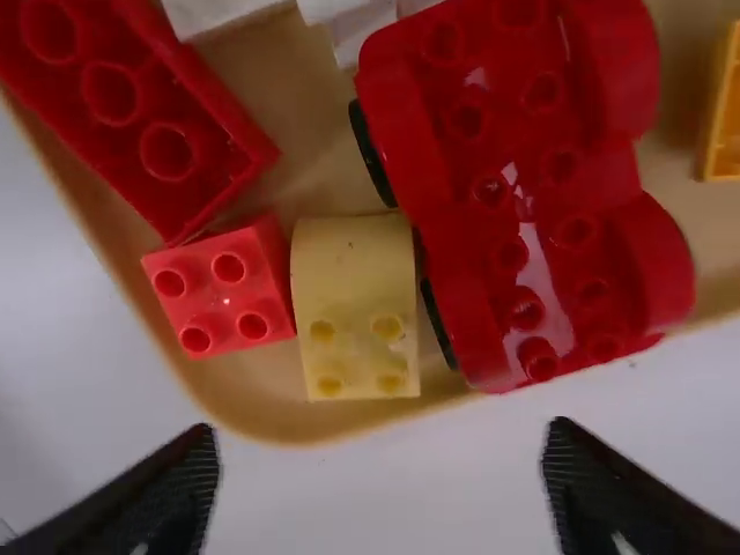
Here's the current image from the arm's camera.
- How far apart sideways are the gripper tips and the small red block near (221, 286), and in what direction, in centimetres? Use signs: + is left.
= 4.3
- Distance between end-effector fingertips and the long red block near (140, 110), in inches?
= 3.6
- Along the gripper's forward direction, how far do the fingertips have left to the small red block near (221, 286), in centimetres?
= 3.9
